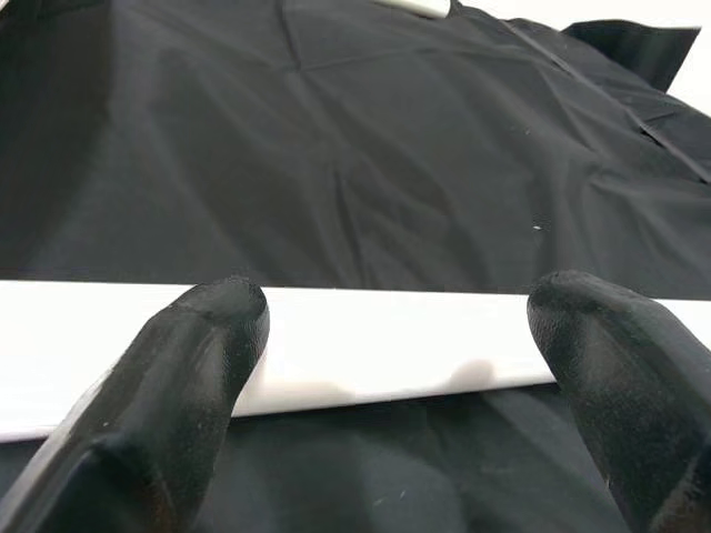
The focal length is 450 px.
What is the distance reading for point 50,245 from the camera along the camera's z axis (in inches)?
5.61

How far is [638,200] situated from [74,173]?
30.0cm

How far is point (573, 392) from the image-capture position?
0.280 feet

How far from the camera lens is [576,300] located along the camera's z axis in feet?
0.275

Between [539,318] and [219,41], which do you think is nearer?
[539,318]

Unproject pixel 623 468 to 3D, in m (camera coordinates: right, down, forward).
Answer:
(0.042, 0.032, 0.071)

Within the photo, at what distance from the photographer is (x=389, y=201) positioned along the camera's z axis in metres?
0.210

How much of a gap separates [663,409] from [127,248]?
0.491 ft

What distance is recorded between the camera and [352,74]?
0.310m

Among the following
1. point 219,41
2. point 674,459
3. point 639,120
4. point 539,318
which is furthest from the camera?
point 639,120

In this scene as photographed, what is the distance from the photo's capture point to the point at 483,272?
0.622 feet

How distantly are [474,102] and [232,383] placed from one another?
307mm

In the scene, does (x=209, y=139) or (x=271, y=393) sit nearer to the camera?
(x=271, y=393)

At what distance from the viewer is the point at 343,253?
0.578 feet

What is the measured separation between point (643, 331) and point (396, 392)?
72 millimetres

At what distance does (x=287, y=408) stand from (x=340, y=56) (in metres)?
0.286

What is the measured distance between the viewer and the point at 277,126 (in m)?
0.233

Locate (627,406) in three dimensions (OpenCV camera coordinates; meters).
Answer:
(0.042, 0.022, 0.069)

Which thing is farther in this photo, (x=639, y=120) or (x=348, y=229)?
(x=639, y=120)

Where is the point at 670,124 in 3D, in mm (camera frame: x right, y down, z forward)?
(286, -131, 409)

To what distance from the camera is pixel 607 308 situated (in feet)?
0.249

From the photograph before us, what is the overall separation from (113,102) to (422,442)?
0.202 metres

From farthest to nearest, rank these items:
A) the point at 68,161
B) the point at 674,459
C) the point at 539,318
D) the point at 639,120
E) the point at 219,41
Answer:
the point at 639,120 → the point at 219,41 → the point at 68,161 → the point at 539,318 → the point at 674,459
